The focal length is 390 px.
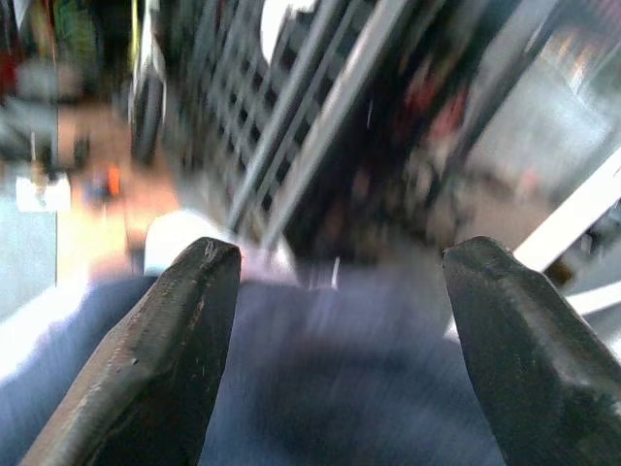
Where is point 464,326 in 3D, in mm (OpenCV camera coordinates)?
(37, 24, 94)

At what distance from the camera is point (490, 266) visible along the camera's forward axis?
8.2cm

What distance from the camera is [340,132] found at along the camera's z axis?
1003mm

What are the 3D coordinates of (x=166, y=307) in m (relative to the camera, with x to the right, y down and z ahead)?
(-0.025, 0.014, 0.068)

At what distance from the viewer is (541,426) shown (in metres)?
0.063

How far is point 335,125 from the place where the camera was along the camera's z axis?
993 mm

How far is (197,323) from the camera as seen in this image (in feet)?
0.224

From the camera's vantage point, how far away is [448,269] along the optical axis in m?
0.103

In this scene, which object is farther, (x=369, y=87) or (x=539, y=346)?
(x=369, y=87)

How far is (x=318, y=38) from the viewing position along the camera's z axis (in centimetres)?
103.3

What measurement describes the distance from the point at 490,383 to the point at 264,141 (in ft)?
3.738

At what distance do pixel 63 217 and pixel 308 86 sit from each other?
76.1 centimetres

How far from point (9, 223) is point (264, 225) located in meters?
0.669

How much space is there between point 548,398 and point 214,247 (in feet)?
0.227

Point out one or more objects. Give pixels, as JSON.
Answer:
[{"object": "dark navy garment", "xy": [340, 389]}]

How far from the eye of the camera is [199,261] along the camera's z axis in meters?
0.082

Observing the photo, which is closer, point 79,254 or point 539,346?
point 539,346
